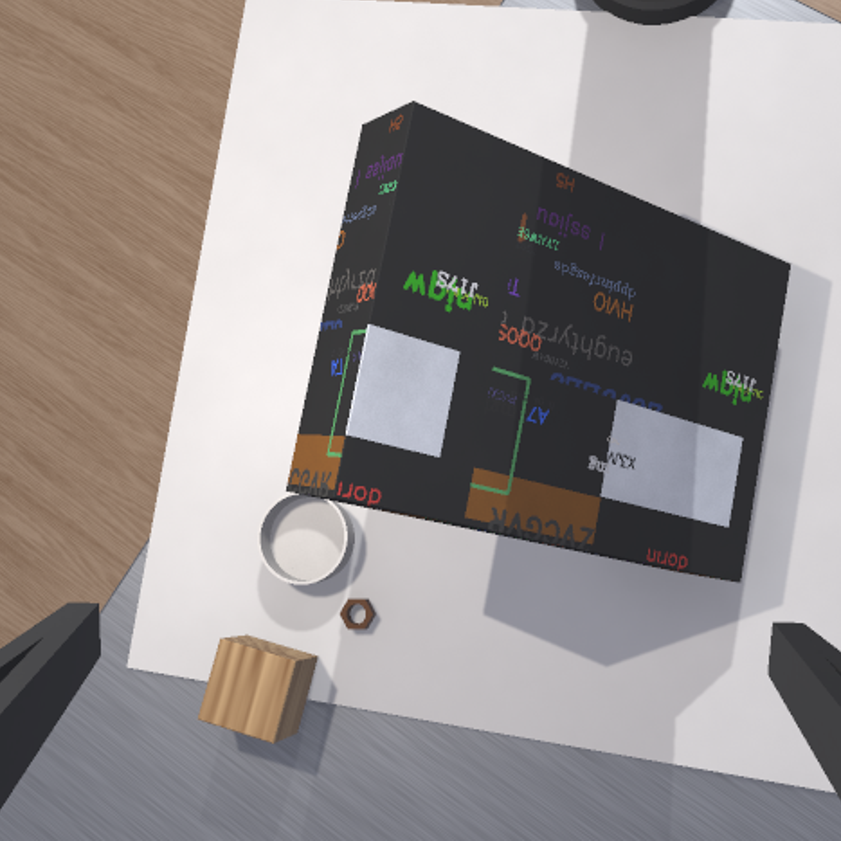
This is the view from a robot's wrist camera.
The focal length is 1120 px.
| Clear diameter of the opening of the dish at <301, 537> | 0.05m |
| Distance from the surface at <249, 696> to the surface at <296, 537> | 0.09m |
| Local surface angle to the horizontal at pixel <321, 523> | 0° |
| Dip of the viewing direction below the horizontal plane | 76° |
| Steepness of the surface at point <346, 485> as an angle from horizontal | 41° |
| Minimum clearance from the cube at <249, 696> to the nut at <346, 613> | 0.02m |
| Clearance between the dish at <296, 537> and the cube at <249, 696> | 0.03m |
